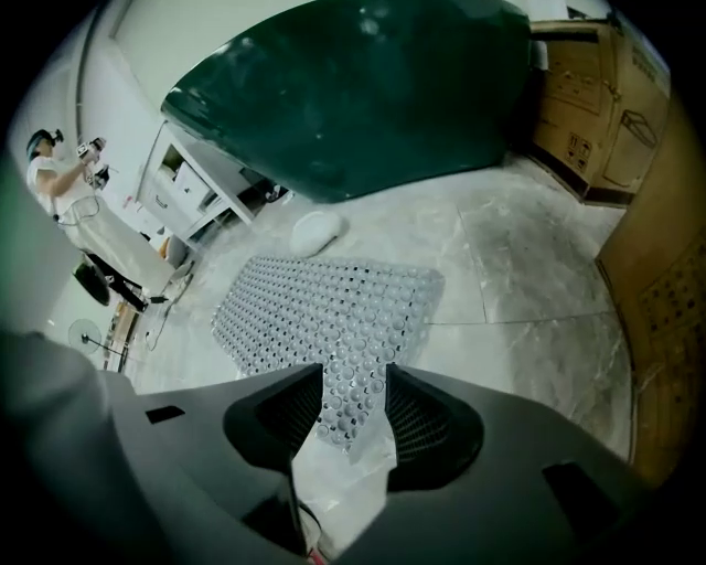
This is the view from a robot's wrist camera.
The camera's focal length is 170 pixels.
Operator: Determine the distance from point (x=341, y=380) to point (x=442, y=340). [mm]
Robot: ~184 mm
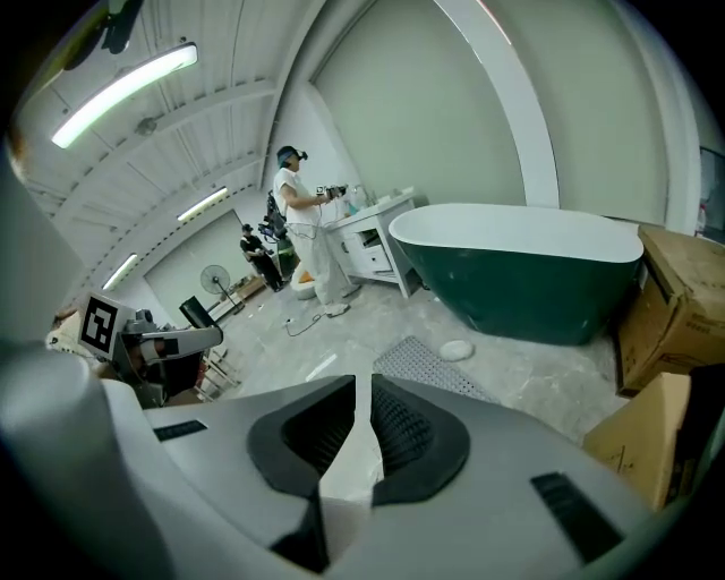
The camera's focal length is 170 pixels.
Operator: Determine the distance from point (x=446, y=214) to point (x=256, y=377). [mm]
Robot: ~2182 mm
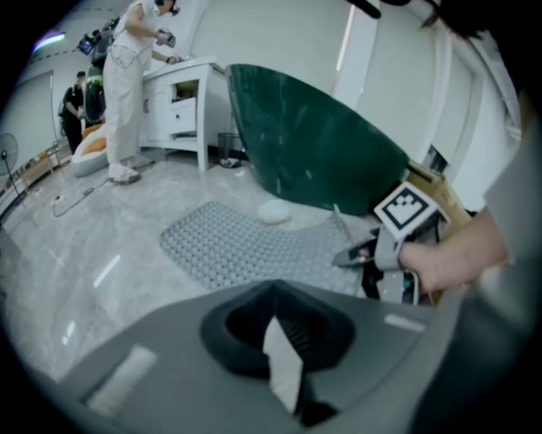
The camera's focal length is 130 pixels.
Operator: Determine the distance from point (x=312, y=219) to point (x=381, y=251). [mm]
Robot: ~575 mm
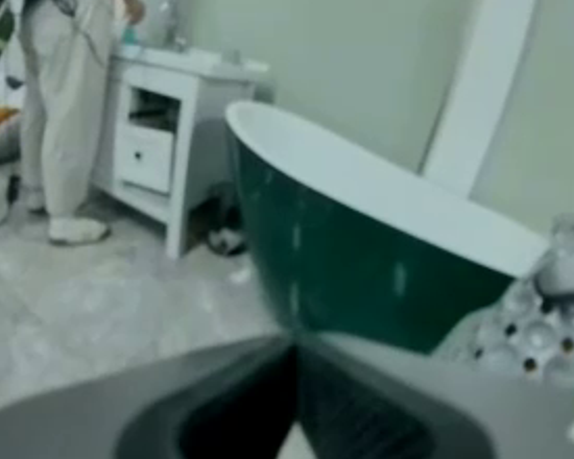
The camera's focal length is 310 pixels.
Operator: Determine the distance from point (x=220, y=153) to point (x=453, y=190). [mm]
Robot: ~1046 mm
